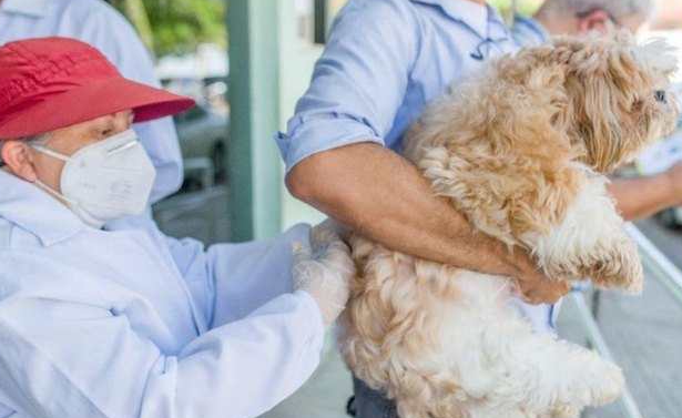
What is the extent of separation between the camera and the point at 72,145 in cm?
155

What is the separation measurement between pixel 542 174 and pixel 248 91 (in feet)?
8.26

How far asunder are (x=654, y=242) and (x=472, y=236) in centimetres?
851

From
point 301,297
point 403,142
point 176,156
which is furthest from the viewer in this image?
point 176,156

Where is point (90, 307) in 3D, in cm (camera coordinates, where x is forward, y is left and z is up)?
(128, 49, -19)

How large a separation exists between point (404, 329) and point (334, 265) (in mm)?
221

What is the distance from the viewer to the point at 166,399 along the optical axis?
4.01 feet

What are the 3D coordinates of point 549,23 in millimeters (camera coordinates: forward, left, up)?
(3265, -1025, 911)

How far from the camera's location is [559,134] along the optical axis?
59.0 inches

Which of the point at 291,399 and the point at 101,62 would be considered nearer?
the point at 101,62

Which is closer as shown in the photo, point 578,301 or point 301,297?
point 301,297

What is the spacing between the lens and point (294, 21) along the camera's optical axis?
161 inches

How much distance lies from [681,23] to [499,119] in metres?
34.9

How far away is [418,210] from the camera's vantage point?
4.92 feet

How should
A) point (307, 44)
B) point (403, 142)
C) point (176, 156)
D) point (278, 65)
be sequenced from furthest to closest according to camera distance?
point (307, 44), point (278, 65), point (176, 156), point (403, 142)

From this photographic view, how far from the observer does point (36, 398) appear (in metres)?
1.22

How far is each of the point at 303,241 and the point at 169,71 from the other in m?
19.6

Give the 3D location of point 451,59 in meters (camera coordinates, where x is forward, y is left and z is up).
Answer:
(1.80, -0.30, 0.41)

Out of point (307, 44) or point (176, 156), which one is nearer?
point (176, 156)

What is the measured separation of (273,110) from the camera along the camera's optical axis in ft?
12.8

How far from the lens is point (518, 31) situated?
309cm

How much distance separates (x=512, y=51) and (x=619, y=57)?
323 mm

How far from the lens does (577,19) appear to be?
10.2ft
